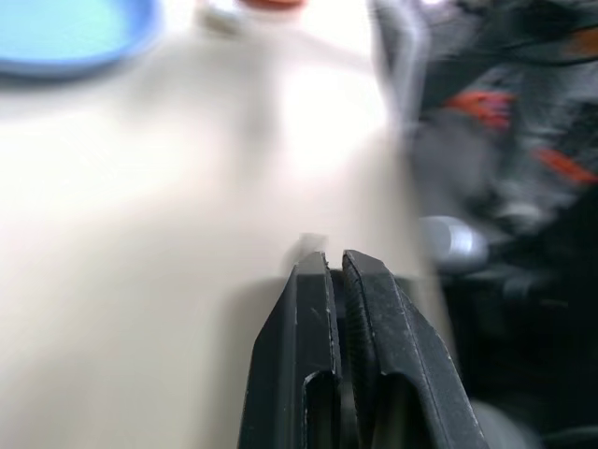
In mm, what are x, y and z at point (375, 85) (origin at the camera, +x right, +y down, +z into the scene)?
(82, -155, 400)

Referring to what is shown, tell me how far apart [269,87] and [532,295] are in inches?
12.78

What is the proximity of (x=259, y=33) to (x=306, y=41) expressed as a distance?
0.184 feet

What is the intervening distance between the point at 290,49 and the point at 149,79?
0.526 ft

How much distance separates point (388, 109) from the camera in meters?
0.38

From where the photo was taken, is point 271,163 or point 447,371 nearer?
point 447,371

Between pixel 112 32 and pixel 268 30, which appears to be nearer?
pixel 112 32

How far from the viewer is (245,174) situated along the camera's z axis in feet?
0.84

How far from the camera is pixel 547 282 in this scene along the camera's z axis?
0.35m

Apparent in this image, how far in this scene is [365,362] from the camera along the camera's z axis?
6.2 centimetres

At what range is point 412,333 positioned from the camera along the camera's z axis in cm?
6.4

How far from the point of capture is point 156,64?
28.2 cm

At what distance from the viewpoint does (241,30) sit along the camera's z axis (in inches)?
13.99

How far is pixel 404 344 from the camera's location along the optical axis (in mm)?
62

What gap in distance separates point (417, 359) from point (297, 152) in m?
0.24

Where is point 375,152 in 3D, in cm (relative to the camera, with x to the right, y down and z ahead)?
(6.8, -6.8, 33.1)

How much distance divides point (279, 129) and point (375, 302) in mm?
247

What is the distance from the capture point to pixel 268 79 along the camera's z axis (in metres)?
0.33

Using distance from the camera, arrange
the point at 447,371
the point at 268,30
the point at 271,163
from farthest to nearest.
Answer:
the point at 268,30 > the point at 271,163 > the point at 447,371

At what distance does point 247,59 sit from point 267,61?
2.1 centimetres

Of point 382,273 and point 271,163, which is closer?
point 382,273

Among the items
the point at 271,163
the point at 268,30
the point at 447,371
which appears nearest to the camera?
the point at 447,371

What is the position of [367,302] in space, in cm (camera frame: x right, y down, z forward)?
(1.3, 1.4, 6.9)
